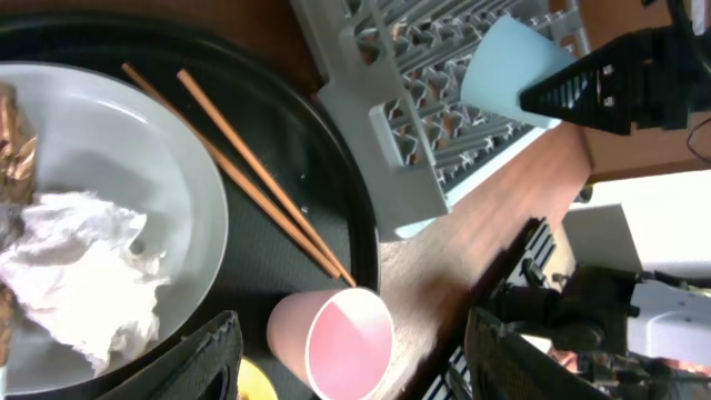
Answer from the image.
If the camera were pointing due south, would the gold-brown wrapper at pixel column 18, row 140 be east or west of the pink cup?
east

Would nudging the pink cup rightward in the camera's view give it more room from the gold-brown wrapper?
yes

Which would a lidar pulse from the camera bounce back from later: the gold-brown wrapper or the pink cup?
the pink cup

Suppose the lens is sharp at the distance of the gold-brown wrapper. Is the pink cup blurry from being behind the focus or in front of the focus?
behind the focus

